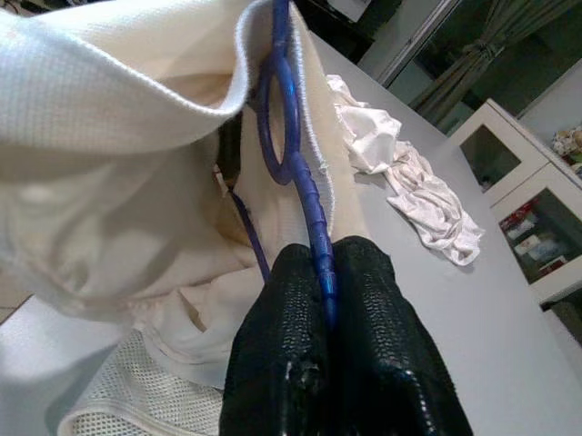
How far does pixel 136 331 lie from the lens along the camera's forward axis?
9.67 inches

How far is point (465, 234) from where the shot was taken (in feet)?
2.131

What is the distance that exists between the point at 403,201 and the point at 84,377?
55.3cm

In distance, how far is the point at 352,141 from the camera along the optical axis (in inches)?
25.59

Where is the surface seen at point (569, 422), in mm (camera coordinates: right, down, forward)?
(377, 283, 493)

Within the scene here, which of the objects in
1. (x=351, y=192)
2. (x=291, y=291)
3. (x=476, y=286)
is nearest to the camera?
(x=291, y=291)

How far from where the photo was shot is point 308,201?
3.86 inches

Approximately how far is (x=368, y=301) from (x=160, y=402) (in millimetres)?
211

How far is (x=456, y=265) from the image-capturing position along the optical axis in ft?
2.079

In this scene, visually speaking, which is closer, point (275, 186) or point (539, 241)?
point (275, 186)

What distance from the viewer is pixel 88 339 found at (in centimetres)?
23.6

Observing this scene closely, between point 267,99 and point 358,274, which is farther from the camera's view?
point 267,99

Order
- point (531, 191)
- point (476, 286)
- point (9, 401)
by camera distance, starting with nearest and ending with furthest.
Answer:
point (9, 401), point (476, 286), point (531, 191)

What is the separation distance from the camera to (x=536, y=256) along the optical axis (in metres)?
1.227

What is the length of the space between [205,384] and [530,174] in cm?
132.9

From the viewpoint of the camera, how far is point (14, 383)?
0.661 ft

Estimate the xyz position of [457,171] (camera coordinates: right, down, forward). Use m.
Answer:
(0.494, -0.127, 1.075)

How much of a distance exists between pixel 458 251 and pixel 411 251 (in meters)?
0.120

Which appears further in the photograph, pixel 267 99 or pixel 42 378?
pixel 42 378

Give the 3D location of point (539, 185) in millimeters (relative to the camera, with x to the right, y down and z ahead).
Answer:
(819, -93, 1192)

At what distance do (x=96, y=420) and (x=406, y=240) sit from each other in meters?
0.495

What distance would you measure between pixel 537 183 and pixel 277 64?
1.365 metres

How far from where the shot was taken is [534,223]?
1246 mm
